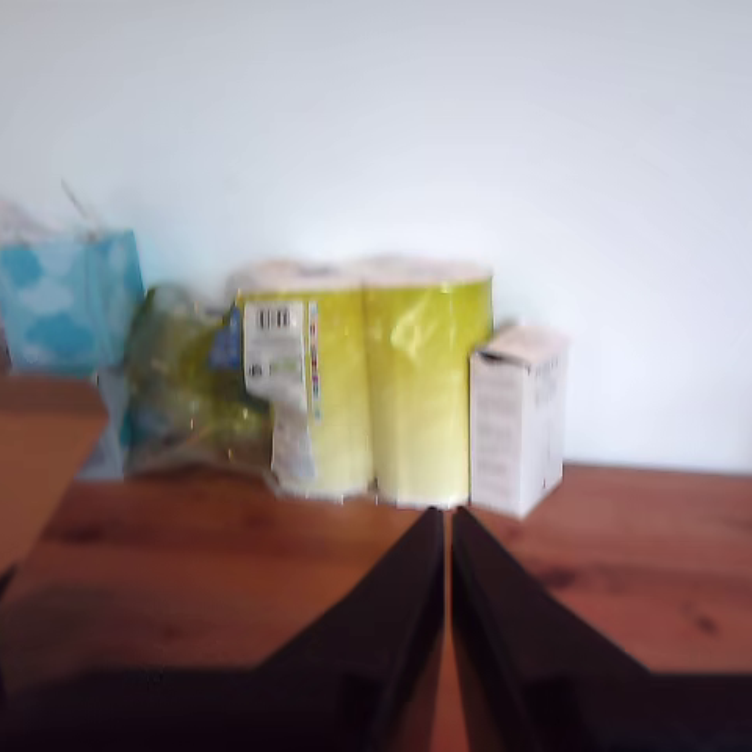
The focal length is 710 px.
Input: Compute the real length of the box at column 520, row 368. Report lengths in cm. A rough figure will do. Just the number.
Output: 18
Input: How far into the scene is the box at column 520, row 368, counting from the camera? Report lengths in cm. A rough figure will do. Just the number.
Output: 61
